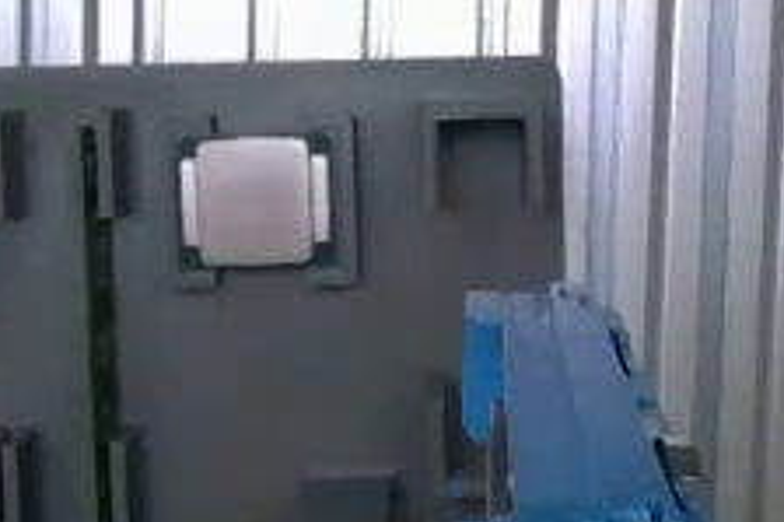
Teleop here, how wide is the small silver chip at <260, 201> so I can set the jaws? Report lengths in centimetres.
I'd say 4.2 cm.
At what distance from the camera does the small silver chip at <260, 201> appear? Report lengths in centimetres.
The depth is 46.0 cm.
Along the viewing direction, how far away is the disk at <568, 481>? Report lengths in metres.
Close to 0.160 m.
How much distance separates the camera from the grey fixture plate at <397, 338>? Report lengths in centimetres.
47.3 cm from the camera.
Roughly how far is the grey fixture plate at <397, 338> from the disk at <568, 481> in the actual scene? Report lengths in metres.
0.316 m or so.
